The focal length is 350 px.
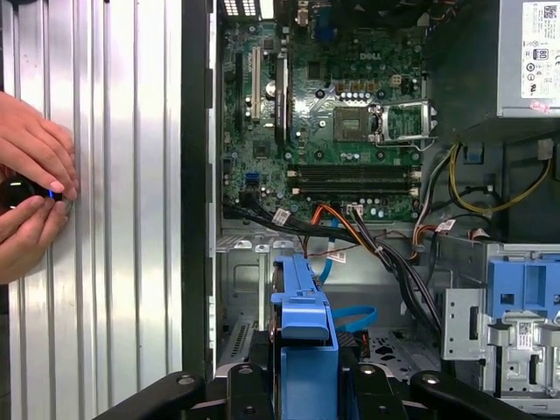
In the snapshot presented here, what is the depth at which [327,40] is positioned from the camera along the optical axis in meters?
0.423

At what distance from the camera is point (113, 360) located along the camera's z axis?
46.2cm

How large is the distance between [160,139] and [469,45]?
36.3cm

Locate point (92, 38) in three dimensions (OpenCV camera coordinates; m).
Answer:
(-0.243, -0.229, 0.449)

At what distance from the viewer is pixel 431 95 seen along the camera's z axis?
0.414 metres

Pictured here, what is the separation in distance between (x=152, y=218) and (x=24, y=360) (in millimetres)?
263

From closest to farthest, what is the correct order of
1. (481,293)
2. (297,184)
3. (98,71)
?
(481,293)
(297,184)
(98,71)

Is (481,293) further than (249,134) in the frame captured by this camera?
No

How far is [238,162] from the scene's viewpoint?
1.408ft

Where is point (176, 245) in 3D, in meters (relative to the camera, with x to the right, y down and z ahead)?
(-0.133, 0.041, 0.454)

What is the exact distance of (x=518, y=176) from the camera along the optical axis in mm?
404

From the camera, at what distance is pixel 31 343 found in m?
0.463

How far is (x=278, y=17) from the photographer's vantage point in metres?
0.411

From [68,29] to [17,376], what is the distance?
1.537 feet

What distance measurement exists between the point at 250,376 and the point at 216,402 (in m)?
0.012

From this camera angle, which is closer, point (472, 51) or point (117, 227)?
point (472, 51)

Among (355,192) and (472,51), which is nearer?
(472,51)

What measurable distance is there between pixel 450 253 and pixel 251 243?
0.202 m

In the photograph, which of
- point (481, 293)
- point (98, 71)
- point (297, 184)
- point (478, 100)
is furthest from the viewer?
point (98, 71)

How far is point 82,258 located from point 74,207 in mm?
68

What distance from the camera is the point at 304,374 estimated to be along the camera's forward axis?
0.121 meters

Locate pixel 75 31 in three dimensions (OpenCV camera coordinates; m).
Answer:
(-0.265, -0.238, 0.449)

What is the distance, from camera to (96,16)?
0.449 meters
